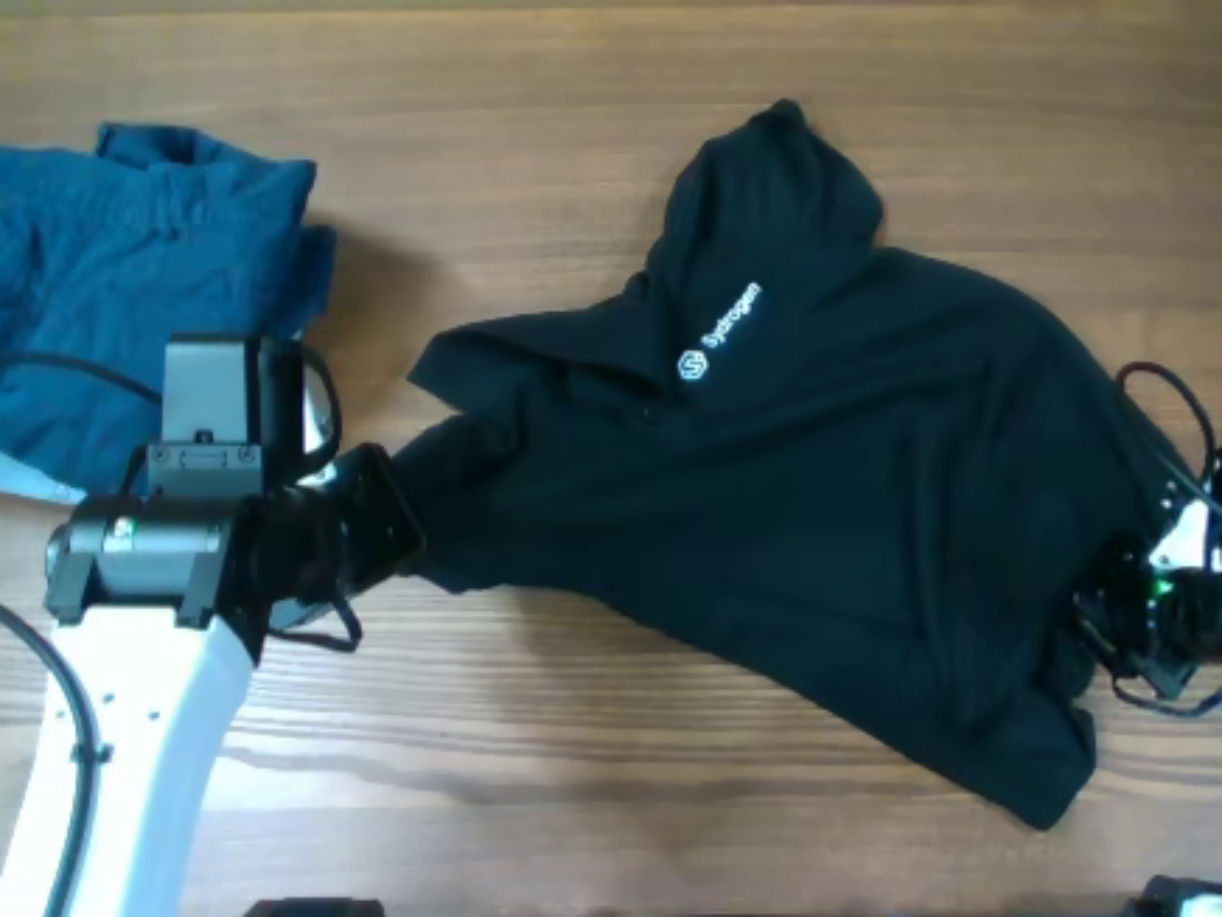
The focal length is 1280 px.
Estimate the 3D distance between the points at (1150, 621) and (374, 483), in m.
0.463
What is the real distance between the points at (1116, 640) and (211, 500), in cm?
54.7
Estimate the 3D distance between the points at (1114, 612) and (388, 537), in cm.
44.6
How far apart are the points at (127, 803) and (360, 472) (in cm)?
26.3
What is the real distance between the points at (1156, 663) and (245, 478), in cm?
56.1
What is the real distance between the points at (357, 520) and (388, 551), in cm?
2.4
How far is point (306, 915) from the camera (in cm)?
69.3
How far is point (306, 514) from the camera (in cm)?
61.7
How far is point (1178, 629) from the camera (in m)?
0.755
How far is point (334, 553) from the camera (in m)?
0.638
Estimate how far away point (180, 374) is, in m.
0.559
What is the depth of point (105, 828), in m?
0.442
